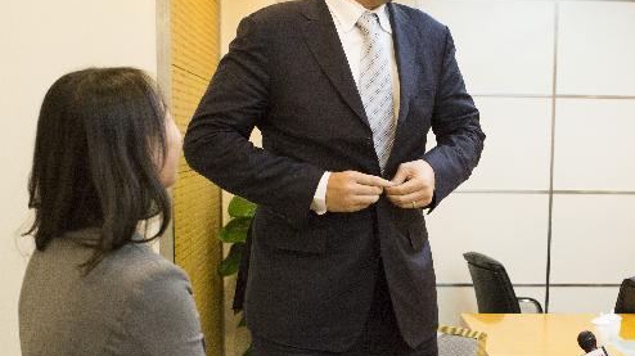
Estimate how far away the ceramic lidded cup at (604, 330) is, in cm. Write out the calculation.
Edges: (606, 312), (606, 346)
True size ≈ 12.7 cm
Apparent size = 346 - 312 = 34 px
Focal length ≈ 820 px
Depth = focal length · true size / apparent size = 820 · 12.7 / 34 = 306.3 cm
